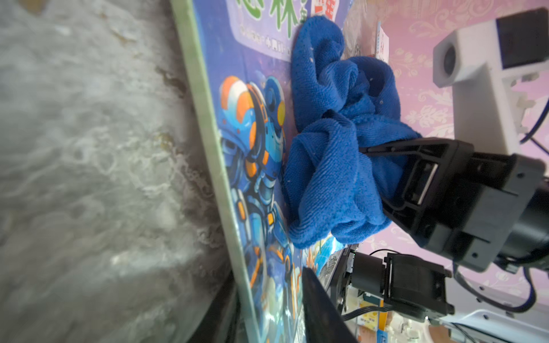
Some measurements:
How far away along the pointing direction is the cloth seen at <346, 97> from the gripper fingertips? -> About 8.7 cm, forward only.
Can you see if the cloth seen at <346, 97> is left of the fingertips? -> No.
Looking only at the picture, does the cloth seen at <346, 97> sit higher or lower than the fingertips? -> In the picture, the cloth seen at <346, 97> appears higher than the fingertips.
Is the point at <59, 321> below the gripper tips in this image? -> Yes.
